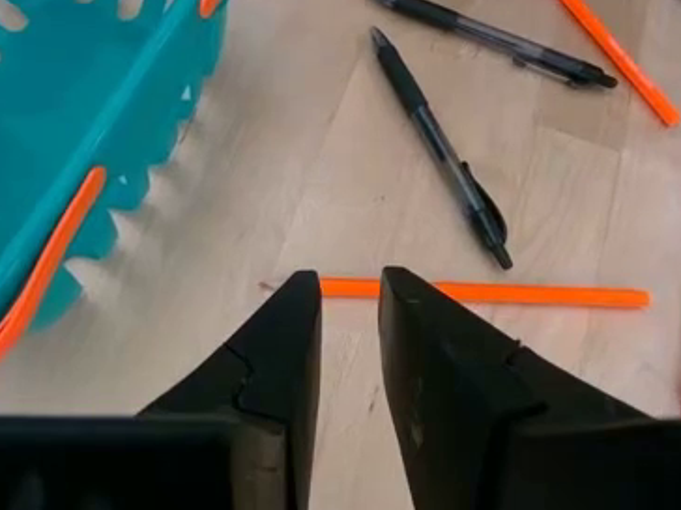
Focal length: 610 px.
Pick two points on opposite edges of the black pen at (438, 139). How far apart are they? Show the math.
Actual size ≈ 14.0 cm
Edges: (375, 28), (511, 265)
Apparent size = √((511 - 375)² + (265 - 28)²) = 273 px
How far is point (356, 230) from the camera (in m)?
0.283
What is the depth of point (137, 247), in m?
0.278
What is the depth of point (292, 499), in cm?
6.7
